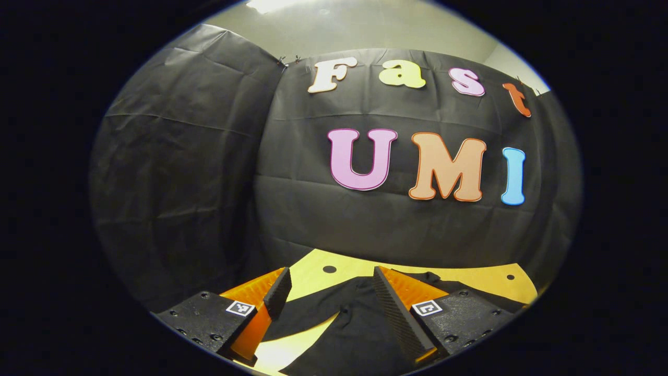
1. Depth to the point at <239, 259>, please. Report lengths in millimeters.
That's 727 millimeters.
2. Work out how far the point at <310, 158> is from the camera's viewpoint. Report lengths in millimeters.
Its depth is about 827 millimeters.
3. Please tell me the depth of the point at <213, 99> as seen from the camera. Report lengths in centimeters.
That's 51.0 centimeters.
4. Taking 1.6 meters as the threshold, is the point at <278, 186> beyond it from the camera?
No
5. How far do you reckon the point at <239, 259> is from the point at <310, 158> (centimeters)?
~74.2 centimeters
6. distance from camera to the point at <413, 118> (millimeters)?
I'd say 647 millimeters.
